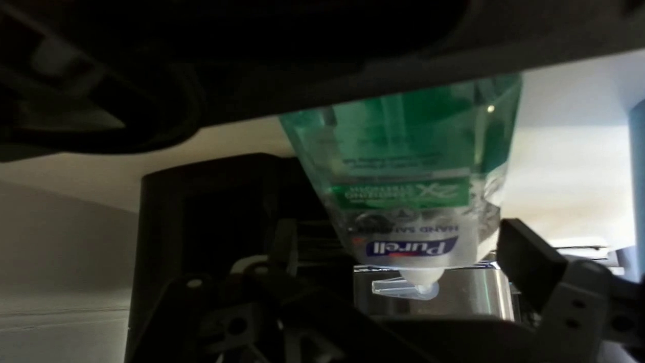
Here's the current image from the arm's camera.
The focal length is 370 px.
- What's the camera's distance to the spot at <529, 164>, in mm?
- It's 251 mm away.
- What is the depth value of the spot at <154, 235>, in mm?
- Somewhere near 260 mm.
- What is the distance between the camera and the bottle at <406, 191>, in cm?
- The bottle at <406, 191> sits about 13.2 cm away.
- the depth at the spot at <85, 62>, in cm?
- Roughly 7.3 cm from the viewpoint.
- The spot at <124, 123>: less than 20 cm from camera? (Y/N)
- Y
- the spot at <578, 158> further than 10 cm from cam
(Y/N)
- Y
